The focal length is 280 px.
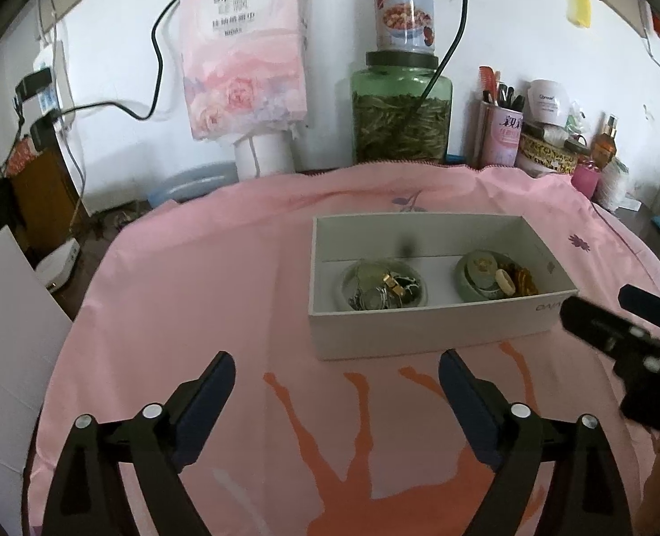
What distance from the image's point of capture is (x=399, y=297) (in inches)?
7.42

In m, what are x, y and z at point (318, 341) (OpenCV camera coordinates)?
(-0.007, 0.042, 0.155)

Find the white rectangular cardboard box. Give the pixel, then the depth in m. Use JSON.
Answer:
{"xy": [426, 327], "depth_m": 0.148}

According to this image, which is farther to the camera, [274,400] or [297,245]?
[297,245]

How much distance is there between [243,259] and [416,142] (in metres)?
0.225

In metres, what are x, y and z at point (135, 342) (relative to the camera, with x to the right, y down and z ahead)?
(-0.161, 0.059, 0.180)

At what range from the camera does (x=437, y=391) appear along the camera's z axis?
0.481ft

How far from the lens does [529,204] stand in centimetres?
29.2

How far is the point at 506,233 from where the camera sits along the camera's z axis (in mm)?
211

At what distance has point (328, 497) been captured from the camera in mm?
106

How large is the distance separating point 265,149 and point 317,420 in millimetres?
271

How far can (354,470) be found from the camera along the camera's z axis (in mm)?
117

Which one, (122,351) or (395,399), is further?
(122,351)

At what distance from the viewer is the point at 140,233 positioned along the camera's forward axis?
0.845 feet

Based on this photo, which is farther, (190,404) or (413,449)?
(413,449)

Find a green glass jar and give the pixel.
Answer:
(402,116)

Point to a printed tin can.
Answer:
(404,11)

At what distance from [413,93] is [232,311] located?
0.904ft

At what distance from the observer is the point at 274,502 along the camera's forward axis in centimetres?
10.4

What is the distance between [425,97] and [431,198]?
0.119m
